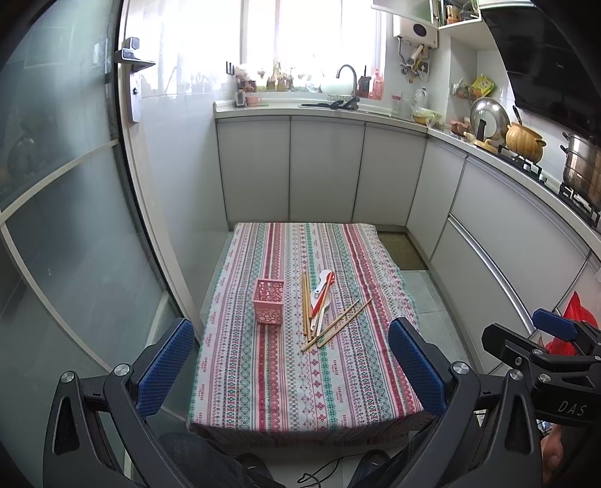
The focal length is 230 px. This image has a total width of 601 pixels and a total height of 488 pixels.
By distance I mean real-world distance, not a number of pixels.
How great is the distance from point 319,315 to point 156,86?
0.854m

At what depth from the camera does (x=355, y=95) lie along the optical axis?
51.81 inches

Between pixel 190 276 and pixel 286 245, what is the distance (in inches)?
16.91

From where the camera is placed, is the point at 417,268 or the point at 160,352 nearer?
the point at 160,352

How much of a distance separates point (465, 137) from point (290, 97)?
1309mm

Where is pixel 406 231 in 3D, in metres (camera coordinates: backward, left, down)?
(-1.513, -0.809, -0.163)

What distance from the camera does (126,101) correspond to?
253 mm

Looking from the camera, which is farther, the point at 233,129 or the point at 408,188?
the point at 408,188

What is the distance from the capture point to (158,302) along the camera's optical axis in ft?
1.533

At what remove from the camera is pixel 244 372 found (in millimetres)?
486

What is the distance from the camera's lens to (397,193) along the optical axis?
133.8 cm

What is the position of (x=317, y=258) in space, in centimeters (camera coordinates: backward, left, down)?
(-82.8, -8.8, 1.5)

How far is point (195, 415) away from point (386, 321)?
1.837ft

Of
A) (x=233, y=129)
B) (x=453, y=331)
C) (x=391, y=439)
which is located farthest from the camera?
(x=233, y=129)

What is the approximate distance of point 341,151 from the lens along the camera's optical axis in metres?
1.180

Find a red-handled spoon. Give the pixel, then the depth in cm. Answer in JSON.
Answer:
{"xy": [317, 306], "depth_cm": 64.0}

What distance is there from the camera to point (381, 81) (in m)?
1.320

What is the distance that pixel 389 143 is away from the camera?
3.735 ft
